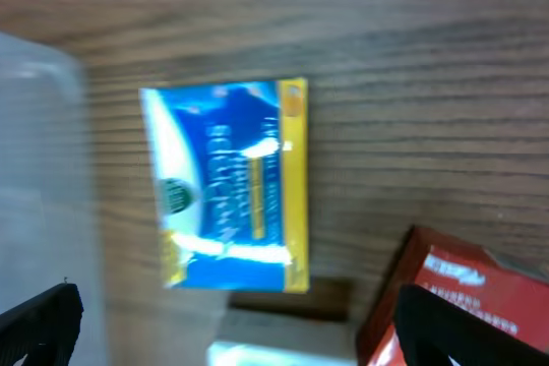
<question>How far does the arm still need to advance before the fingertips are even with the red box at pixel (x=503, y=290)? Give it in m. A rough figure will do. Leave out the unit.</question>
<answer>0.05</answer>
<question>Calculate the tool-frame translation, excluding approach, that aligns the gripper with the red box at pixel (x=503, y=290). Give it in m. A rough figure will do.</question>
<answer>right by 0.13; down by 0.04</answer>
